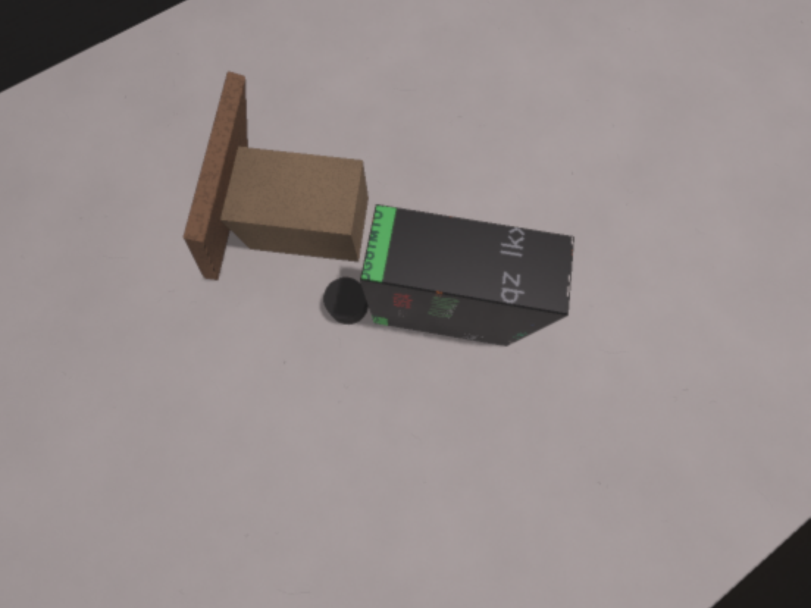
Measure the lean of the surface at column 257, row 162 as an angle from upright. 90 deg.
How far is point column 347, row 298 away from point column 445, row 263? 98 millimetres.
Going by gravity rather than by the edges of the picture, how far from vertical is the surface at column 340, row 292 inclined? 90 deg.
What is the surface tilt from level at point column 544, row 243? 0 deg.
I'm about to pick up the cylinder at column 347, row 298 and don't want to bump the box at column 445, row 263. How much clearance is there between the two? 5 millimetres.
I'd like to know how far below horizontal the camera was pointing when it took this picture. 78 deg.
